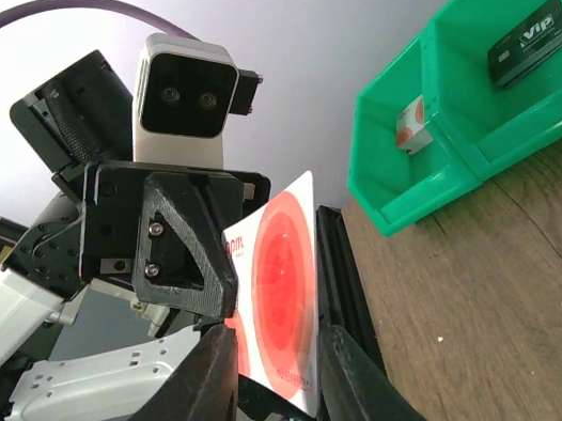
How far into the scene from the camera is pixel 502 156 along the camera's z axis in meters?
0.319

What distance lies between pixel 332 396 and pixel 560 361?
25.6 centimetres

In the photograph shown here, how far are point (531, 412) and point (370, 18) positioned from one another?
453 mm

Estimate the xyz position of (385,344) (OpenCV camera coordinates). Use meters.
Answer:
(0.101, 0.130, 0.411)

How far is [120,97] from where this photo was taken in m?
0.263

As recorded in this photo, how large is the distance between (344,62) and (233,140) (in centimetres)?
19.2

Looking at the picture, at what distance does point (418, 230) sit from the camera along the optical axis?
0.435 metres

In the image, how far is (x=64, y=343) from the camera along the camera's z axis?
3.546ft

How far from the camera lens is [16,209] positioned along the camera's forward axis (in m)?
0.670

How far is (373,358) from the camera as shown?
42.3 centimetres

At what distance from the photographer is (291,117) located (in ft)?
1.955

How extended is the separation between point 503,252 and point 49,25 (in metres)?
0.567

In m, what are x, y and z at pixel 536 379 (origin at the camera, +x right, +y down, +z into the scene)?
(0.162, 0.107, 0.269)

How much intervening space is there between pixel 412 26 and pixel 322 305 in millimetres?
378

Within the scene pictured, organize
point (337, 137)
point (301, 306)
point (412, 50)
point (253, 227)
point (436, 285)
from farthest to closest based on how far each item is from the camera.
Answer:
point (337, 137) > point (412, 50) > point (436, 285) > point (253, 227) > point (301, 306)

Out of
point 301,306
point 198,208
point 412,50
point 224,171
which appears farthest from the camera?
point 412,50

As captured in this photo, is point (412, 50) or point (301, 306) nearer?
point (301, 306)

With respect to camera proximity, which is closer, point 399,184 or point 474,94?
point 474,94

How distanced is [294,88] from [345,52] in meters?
0.082

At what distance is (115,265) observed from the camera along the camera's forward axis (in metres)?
0.223

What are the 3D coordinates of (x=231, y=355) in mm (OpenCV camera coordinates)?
(-10, 29, 84)

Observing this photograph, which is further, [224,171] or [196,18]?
[196,18]

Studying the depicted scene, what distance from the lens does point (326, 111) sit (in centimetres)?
59.3
